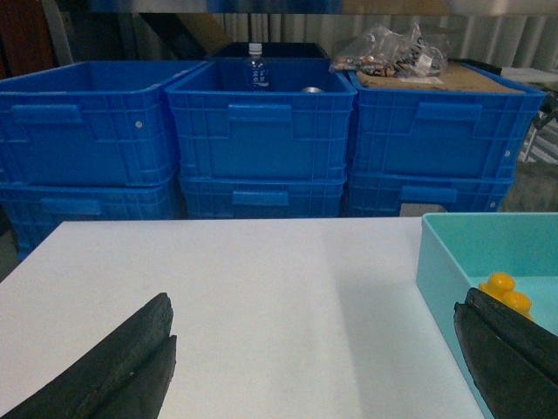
> How far back is pixel 193,45 relative to pixel 10,168, as seen by the camera? Answer in mm.
Roughly 714 millimeters.
> In the actual world, pixel 10,113 is how far from pixel 44,235? Answer in mm.
Roughly 232 millimeters.
> Next, the distance between pixel 10,168 and pixel 114,181. Answer in mm.
Roughly 179 millimeters.
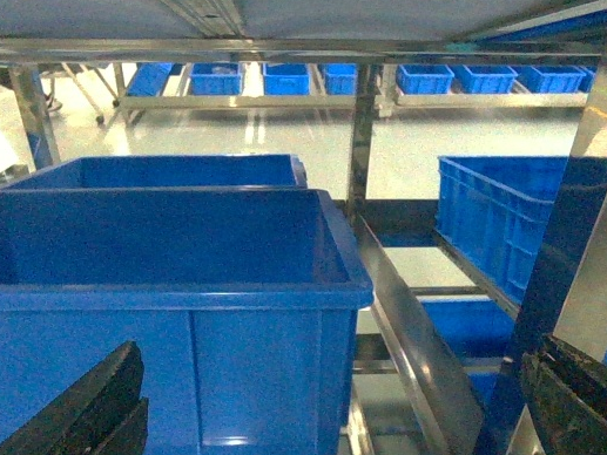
> How far back is pixel 204,176 relative to pixel 338,293, as seen by the camera? Answer in mm.
Roughly 596 millimeters.
> In the actual world, pixel 297,386 is how far from pixel 204,176? Answer in mm.
Roughly 634 millimeters.
> Next, the distance between pixel 504,219 and pixel 555,13. Answer in mm.
Roughly 503 millimeters.
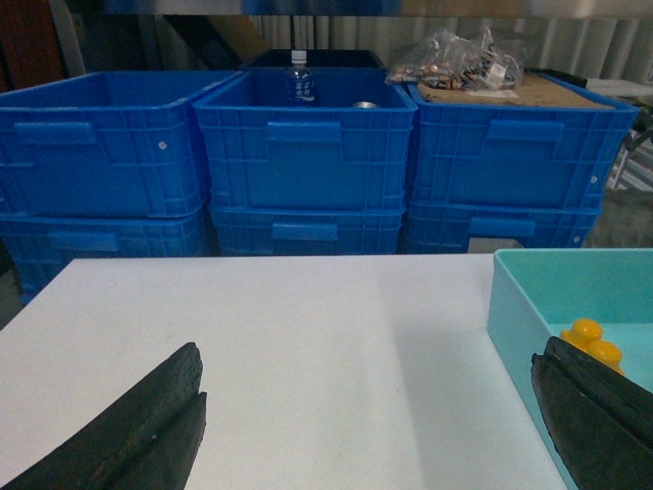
> How far back is pixel 214,250 relative to pixel 337,380, as seen by the camera? Answer in mm.
Roughly 293 millimeters.
> In the actual world, pixel 214,250 is how far from pixel 337,380? Answer in mm.
Roughly 386 millimeters.
> Next, the distance between pixel 111,182 and pixel 0,130. Answer in mm.
Roughly 147 millimeters.
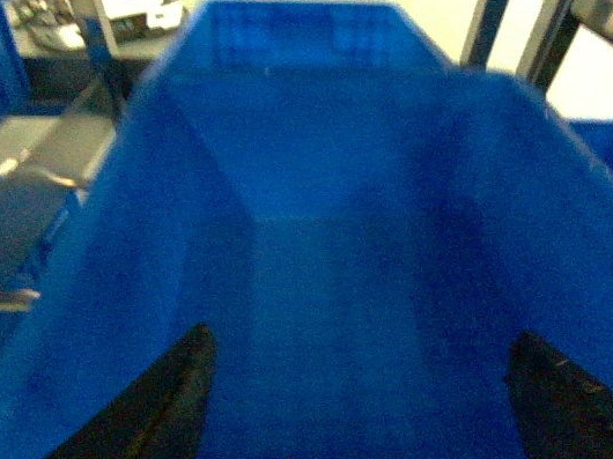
> How far back is pixel 104,45 relative to pixel 53,353, as seen by the camera? Answer in mm.
Roughly 578 millimeters.
> In the actual world, pixel 348,372 is how far from pixel 4,374? Answer in mm.
Roughly 252 millimeters.
> Next, the distance between pixel 53,353 and pixel 218,293. Answer in mm.
Roughly 226 millimeters.
